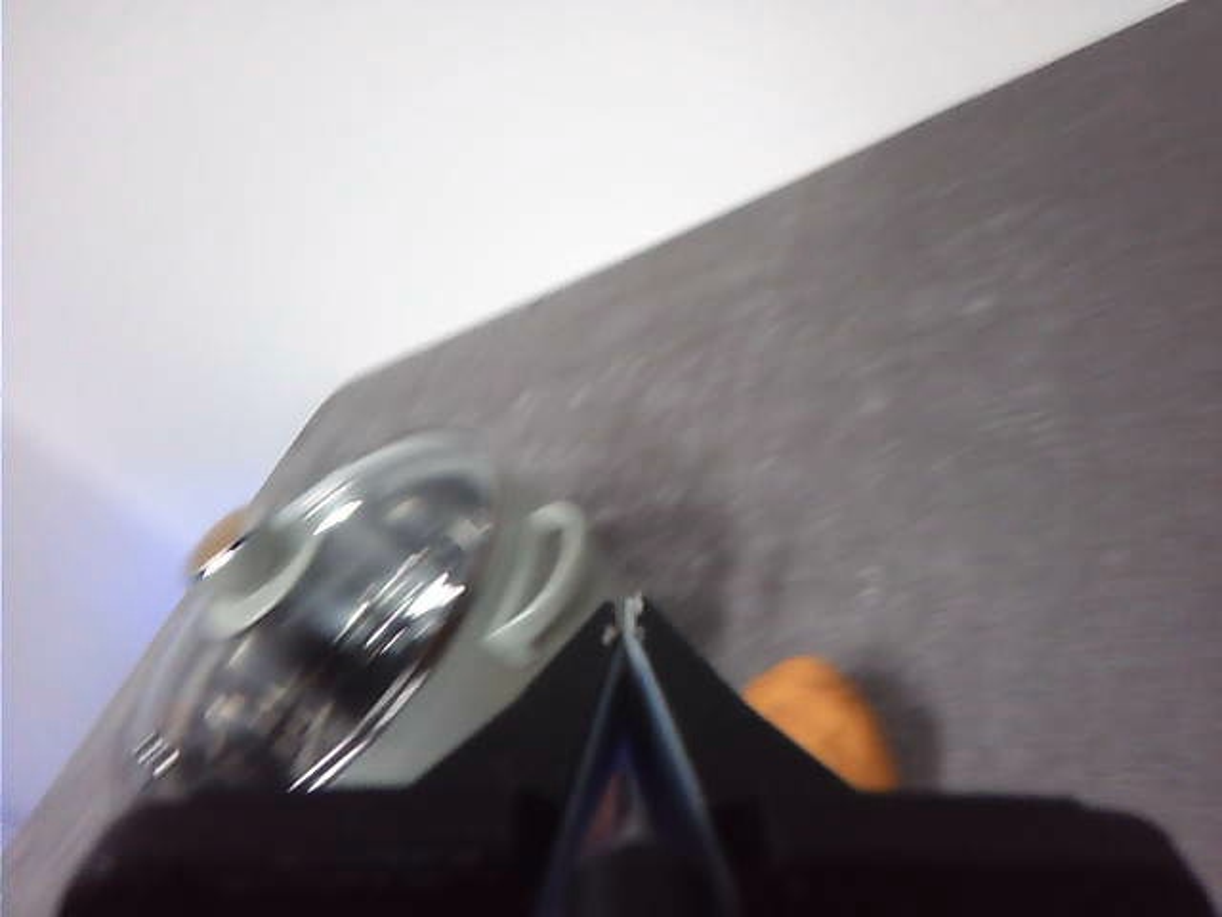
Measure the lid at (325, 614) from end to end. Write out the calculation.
Actual span: about 21.7 cm
Edge pixels: (157, 783), (485, 454)
Span in the image = sqrt((485 - 157)^2 + (783 - 454)^2) = 465 px
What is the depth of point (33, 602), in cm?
134.6
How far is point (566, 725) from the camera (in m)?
0.091
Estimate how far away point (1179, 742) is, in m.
0.296
